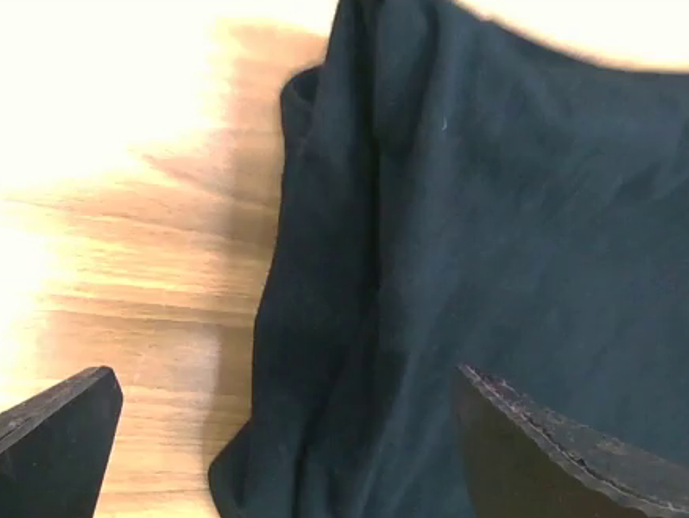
The image puts the spot at pixel (279,51) at a depth of 19.6cm.
The actual distance between the spot at pixel (449,183) and the spot at pixel (126,369) is close to 12.1cm.
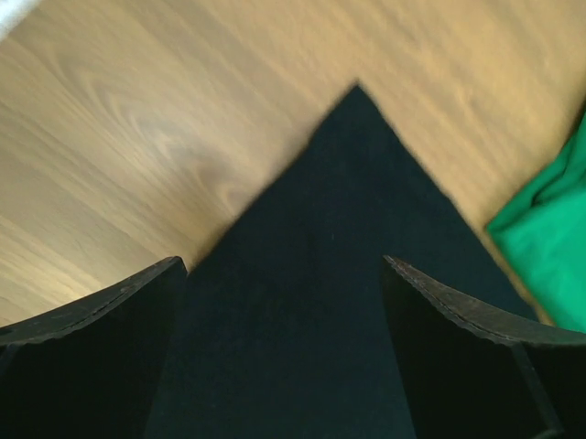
The image puts the spot at pixel (154,185) at a depth of 21.3cm.
The actual distance between the spot at pixel (298,36) and the spot at pixel (154,185) is close to 13.0cm.
